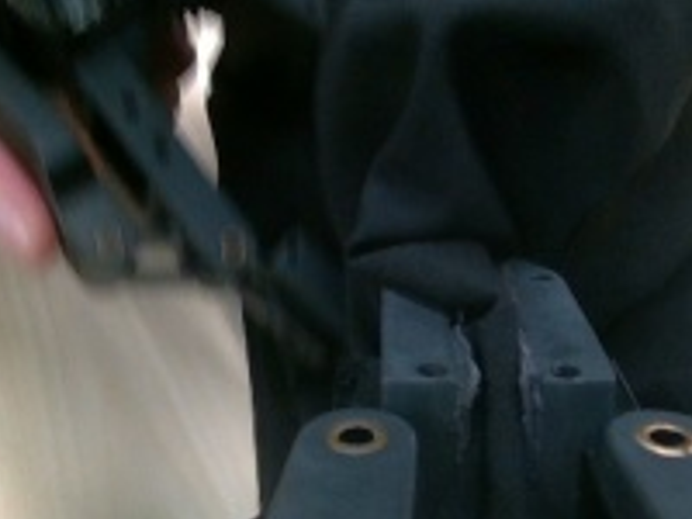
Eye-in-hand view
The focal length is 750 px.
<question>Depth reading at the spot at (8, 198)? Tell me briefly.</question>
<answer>It's 5.8 inches away.</answer>
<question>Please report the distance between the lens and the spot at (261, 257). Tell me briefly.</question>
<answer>Approximately 5.4 inches.</answer>
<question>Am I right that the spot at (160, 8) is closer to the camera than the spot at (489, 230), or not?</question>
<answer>Nope.</answer>
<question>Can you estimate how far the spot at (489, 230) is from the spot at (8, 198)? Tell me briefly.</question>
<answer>It's about 3.6 inches.</answer>
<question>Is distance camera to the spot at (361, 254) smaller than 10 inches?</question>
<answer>Yep.</answer>
